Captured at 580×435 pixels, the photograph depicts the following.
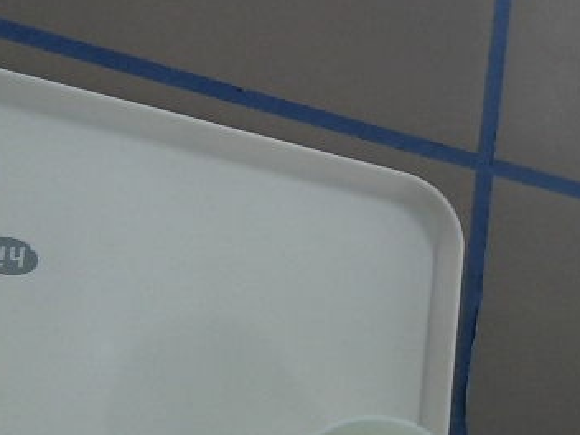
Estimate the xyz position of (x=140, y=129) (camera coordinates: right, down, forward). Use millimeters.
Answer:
(-69, -41, 363)

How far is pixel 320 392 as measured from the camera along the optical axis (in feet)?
1.13

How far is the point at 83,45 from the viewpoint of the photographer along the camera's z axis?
0.38 metres

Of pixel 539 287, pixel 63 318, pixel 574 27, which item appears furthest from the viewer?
pixel 574 27

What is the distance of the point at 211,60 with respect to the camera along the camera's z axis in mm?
387

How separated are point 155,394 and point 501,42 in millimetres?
268

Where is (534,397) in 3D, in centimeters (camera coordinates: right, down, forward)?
(12.0, 8.9, 36.7)

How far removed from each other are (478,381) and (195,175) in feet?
0.55

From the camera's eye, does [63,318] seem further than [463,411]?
No

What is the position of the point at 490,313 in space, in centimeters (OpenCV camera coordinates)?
(10.0, 4.8, 37.6)

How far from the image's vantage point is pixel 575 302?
38.8 cm

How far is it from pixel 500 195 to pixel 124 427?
0.22 m

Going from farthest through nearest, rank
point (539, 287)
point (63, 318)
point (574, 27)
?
point (574, 27) → point (539, 287) → point (63, 318)

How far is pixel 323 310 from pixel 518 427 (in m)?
0.11

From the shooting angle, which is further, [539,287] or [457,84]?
[457,84]

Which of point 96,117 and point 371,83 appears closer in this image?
point 96,117

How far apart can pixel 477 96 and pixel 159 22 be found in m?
0.17

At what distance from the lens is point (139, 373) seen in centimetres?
33.2

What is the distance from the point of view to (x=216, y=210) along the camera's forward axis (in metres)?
0.36

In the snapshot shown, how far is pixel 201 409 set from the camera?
333 millimetres

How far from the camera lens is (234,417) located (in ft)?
1.10

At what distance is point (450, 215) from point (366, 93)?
8.0cm

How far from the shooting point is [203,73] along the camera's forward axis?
384 millimetres
